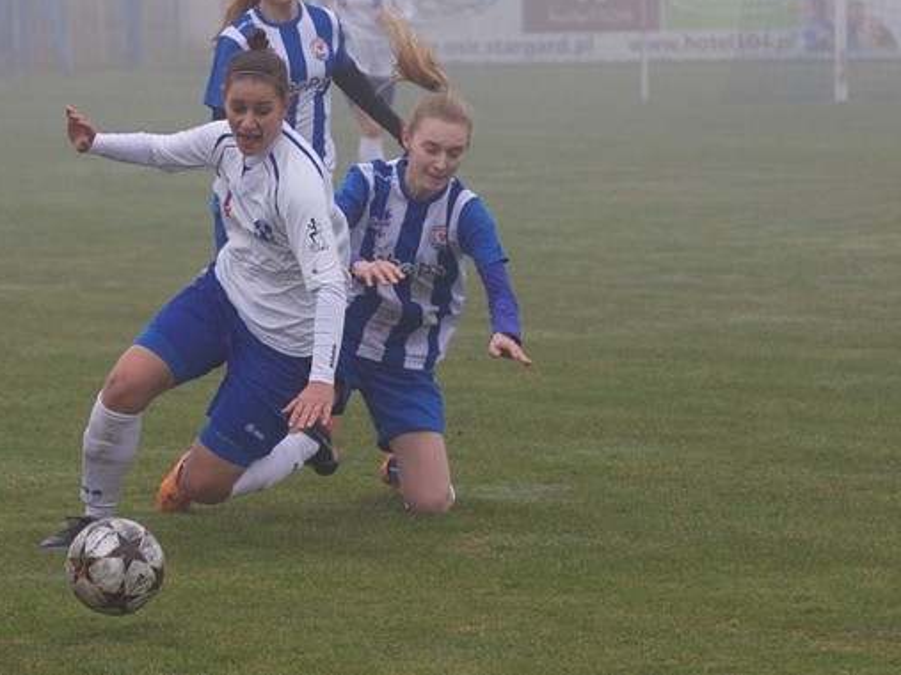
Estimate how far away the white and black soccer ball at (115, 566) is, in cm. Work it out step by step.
Opposite edges: (66, 566), (165, 566)
Real size ≈ 23.5 cm
Size in the image = 165 - 66 = 99 px
Focal length ≈ 4680 px
Distance from the camera = focal length × real size / size in the image = 4680 × 23.5 / 99 = 1110.9 cm
